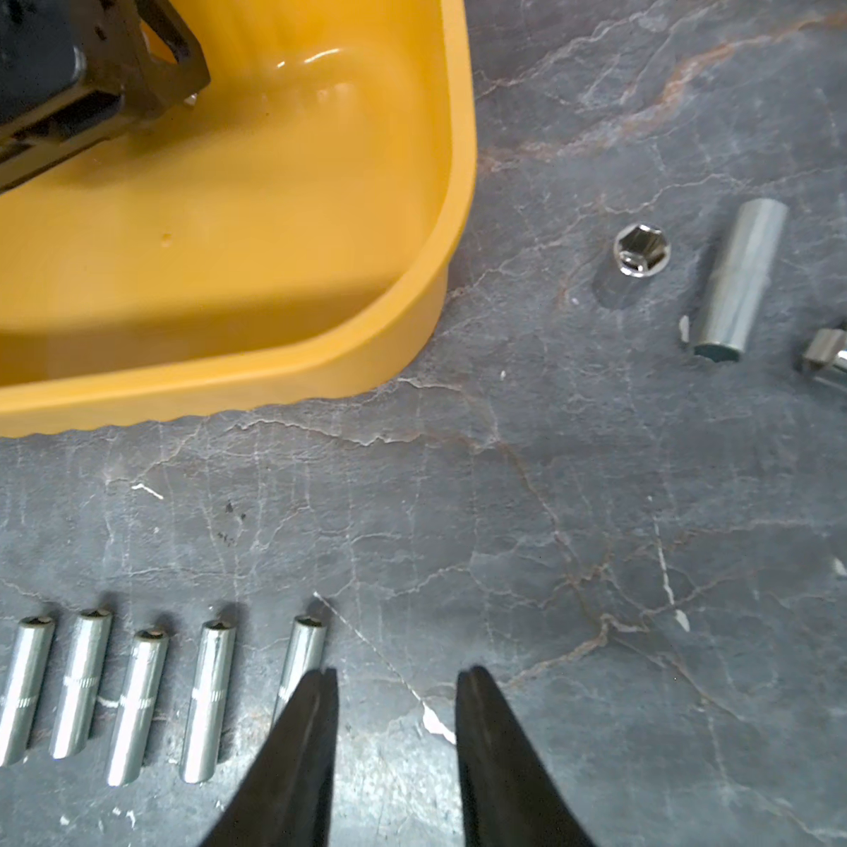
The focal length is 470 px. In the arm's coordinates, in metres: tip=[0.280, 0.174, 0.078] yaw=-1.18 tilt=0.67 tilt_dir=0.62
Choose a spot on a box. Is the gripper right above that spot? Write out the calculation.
Box: at (226, 226)
Spot straight below the gripper: (434, 621)
Gap right in the picture: about -0.083 m
Gap up in the picture: about 0.141 m
Picture right, in the arm's axes = (cos(yaw), sin(yaw)) = (cos(-1.18), sin(-1.18)) = (0.381, -0.925)
Picture up, in the arm's axes = (-sin(yaw), cos(yaw)) = (0.925, 0.381)
Move = gap right * picture right + gap up * picture up = -0.083 * (0.381, -0.925) + 0.141 * (0.925, 0.381) = (0.099, 0.130) m
Goal = tip + move = (0.280, 0.174) + (0.099, 0.130) = (0.379, 0.304) m
Length of the move = sqrt(0.099^2 + 0.130^2) = 0.163 m
Lined up (within 0.02 m)? 0.163 >= 0.02, so no
